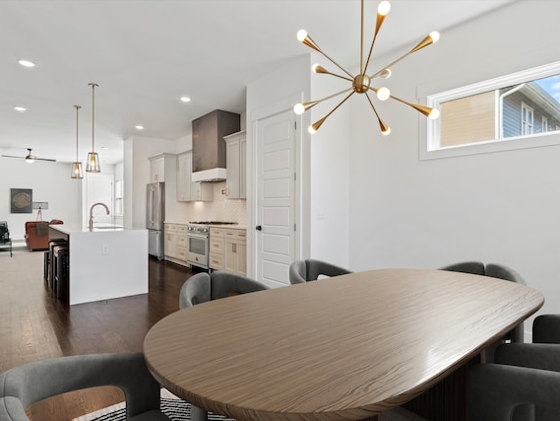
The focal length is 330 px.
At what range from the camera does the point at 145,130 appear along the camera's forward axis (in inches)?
281

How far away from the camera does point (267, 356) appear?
34.5 inches

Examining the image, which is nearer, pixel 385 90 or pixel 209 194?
pixel 385 90

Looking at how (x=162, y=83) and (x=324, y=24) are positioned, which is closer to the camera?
(x=324, y=24)

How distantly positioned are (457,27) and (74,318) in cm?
485

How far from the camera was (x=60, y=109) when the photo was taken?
5.63m

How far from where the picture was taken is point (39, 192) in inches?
438

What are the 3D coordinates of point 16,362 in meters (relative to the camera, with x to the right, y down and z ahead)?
(-2.00, 1.15, 2.42)

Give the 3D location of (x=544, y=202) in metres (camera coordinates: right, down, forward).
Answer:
(2.14, -0.06, 2.68)

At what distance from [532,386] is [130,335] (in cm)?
302

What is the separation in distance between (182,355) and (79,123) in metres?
7.13

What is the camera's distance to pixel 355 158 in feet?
13.3

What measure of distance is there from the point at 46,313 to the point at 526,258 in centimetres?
482

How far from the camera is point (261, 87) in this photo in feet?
14.3

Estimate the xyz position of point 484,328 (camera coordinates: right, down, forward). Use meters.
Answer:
(0.68, 0.40, 1.10)

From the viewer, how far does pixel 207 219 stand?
7.06 m

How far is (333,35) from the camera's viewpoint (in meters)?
3.29

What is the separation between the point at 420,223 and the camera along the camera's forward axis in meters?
3.46

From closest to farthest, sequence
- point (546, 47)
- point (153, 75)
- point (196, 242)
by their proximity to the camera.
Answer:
point (546, 47)
point (153, 75)
point (196, 242)

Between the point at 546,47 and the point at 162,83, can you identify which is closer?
the point at 546,47

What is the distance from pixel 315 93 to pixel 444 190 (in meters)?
1.73

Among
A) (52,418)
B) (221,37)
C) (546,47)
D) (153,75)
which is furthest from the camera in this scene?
(153,75)

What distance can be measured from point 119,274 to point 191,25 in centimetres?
315
